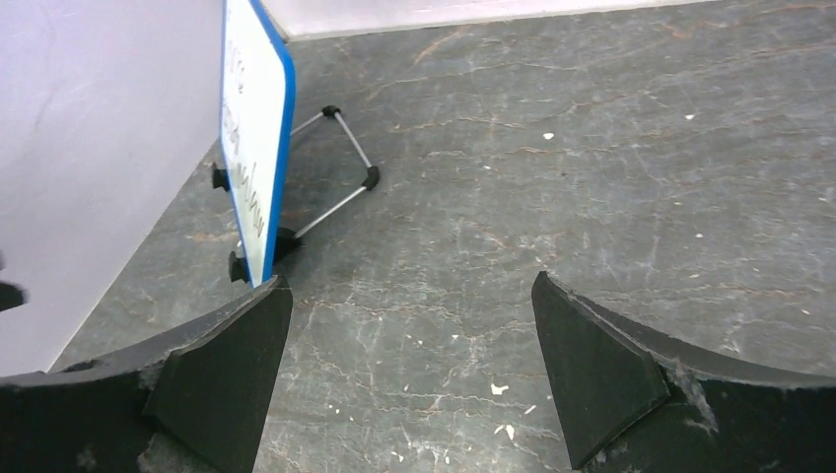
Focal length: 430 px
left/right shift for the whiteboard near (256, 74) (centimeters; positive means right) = -11
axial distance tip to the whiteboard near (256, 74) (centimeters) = 21
